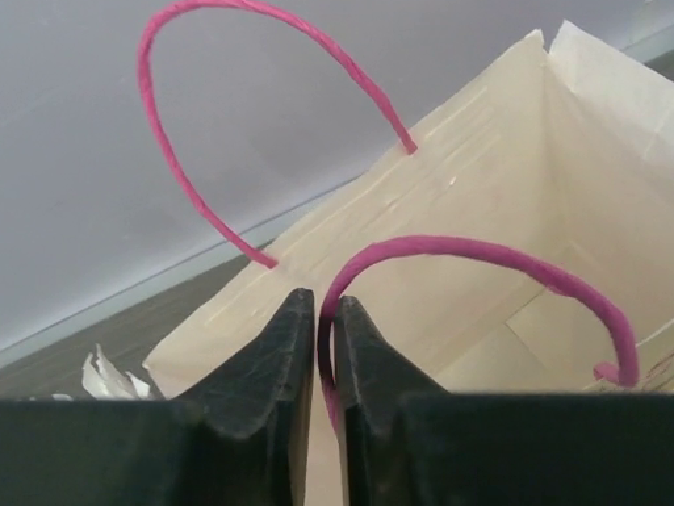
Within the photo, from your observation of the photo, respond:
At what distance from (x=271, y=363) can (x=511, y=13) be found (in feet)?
1.386

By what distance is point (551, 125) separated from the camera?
0.901ft

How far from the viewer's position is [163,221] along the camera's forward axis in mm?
536

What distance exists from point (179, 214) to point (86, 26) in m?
0.216

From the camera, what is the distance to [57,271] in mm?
557

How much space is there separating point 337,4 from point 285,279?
0.233m

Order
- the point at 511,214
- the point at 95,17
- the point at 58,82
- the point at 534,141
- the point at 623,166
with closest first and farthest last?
1. the point at 623,166
2. the point at 534,141
3. the point at 511,214
4. the point at 95,17
5. the point at 58,82

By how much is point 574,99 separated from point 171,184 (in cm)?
35.2

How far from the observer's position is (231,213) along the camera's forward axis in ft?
1.830

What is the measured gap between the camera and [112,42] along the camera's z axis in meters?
0.361

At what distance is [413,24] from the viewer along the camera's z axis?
0.417 metres

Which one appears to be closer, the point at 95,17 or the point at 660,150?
the point at 660,150

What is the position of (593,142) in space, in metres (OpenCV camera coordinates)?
(0.117, -0.050, 0.258)

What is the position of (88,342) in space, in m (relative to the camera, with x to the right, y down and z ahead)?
(-0.264, 0.095, 0.603)

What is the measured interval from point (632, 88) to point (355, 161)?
0.334 meters

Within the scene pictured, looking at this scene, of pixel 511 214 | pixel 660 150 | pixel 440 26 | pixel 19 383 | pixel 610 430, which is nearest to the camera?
pixel 610 430

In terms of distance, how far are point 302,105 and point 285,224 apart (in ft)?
0.484

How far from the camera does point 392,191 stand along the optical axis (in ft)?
0.805

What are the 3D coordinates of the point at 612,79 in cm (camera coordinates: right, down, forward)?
(11.1, -7.0, 22.6)

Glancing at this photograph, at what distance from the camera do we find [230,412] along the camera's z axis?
0.075 metres

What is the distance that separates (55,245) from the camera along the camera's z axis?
52.1 cm

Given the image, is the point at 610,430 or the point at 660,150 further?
the point at 660,150

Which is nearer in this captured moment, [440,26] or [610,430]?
[610,430]
